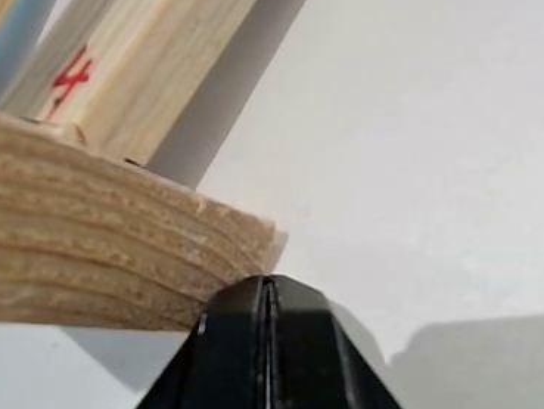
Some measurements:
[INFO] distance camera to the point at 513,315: 0.077 m
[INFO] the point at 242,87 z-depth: 0.131 m
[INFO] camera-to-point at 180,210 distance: 0.089 m
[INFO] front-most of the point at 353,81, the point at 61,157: the point at 61,157
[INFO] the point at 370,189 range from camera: 0.099 m
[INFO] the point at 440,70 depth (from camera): 0.103 m
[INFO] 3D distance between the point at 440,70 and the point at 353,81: 0.020 m
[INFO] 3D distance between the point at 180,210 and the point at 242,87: 0.055 m
